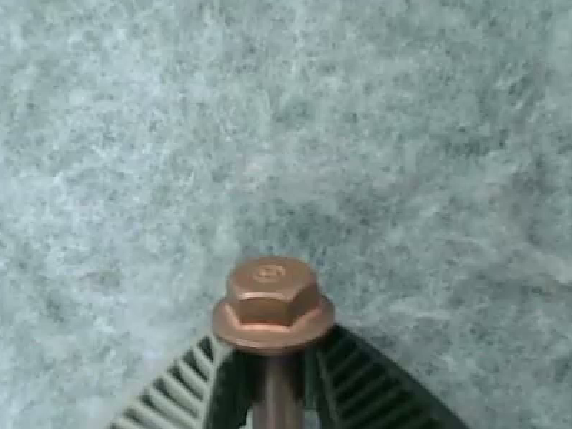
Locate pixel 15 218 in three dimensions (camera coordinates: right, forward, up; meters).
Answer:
(-0.053, 0.132, -0.001)

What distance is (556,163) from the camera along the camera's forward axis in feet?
0.453

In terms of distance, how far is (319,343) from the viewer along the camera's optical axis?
11.4cm

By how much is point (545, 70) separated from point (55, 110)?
102 mm

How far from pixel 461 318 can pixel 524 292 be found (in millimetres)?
15

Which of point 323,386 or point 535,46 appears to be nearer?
point 323,386

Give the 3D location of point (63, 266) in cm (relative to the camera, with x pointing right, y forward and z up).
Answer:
(-4.4, 13.2, -1.1)

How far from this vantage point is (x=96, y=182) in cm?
13.2

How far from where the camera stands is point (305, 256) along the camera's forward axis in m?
0.135

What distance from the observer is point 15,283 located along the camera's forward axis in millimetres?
132

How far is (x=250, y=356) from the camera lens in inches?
4.49

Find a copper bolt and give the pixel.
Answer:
[278, 408]

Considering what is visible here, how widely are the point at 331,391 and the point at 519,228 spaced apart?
60mm

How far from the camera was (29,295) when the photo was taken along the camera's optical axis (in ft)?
0.433

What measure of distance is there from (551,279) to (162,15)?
0.322ft

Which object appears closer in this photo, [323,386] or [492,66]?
[323,386]

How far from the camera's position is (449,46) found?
5.40 inches
